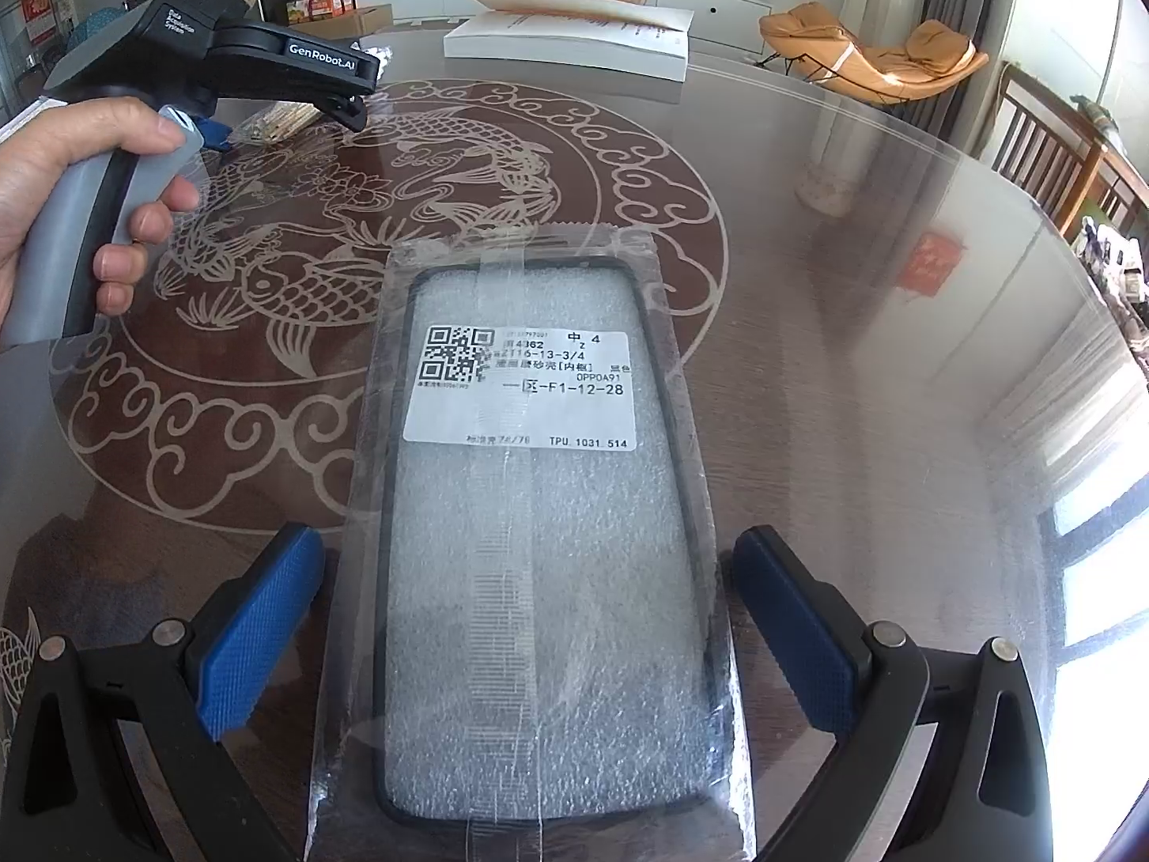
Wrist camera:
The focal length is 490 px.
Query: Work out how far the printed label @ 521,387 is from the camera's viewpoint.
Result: Relative to the camera, the printed label @ 521,387 sits at a depth of 12.7 centimetres.
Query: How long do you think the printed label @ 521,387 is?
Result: The estimate for the length of the printed label @ 521,387 is 5.8 centimetres.
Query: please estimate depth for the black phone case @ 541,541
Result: The camera sees the black phone case @ 541,541 at a depth of 10.2 centimetres.
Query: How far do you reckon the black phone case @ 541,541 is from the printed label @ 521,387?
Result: The actual distance between the black phone case @ 541,541 and the printed label @ 521,387 is close to 4.2 centimetres.
